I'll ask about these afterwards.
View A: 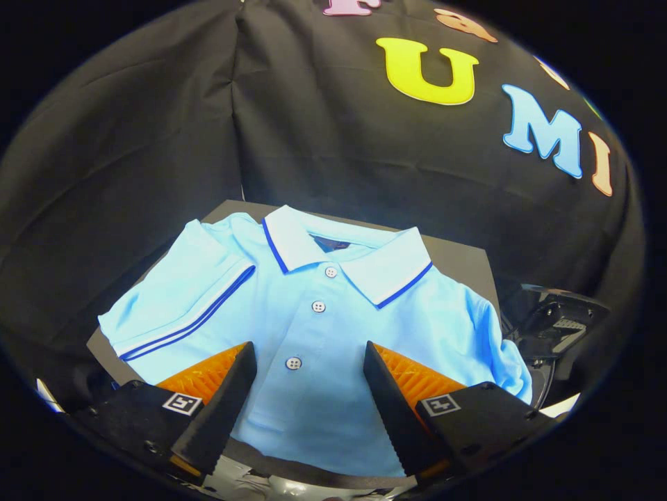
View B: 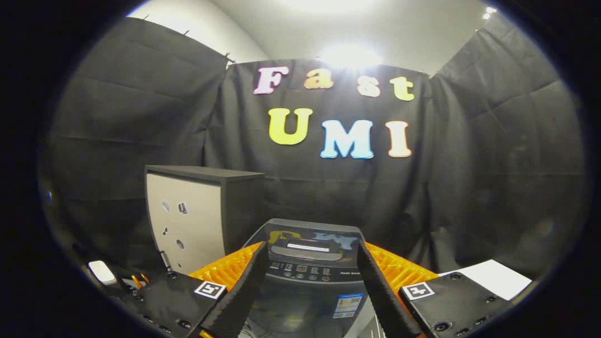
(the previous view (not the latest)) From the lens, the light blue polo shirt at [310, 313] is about 165 millimeters away.
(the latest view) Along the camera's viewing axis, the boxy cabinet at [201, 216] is 461 millimeters out.
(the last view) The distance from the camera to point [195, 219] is 467 millimeters.
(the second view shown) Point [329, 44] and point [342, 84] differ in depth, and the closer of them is point [342, 84].
